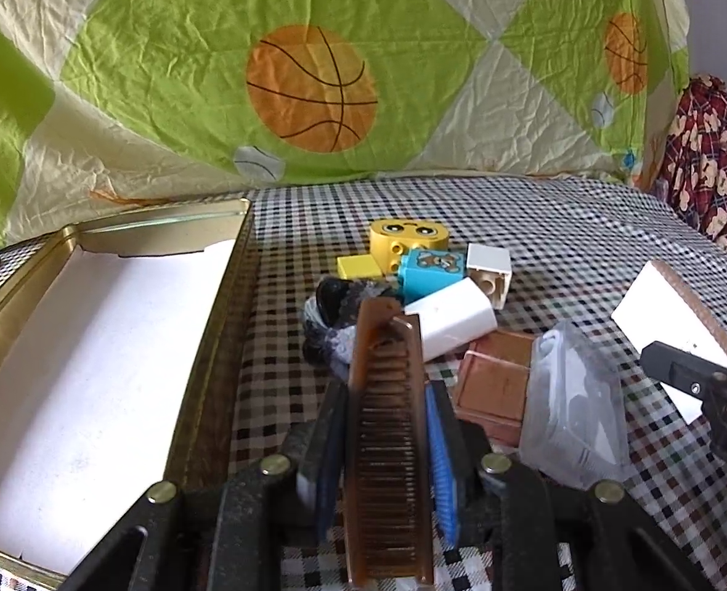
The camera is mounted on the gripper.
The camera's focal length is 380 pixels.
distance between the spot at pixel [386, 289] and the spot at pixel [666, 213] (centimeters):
57.9
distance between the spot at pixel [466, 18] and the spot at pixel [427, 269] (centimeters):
37.2
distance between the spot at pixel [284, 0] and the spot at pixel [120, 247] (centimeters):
30.7
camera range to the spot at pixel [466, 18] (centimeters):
37.2
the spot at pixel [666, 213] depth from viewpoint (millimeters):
479
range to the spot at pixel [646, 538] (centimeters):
4.5
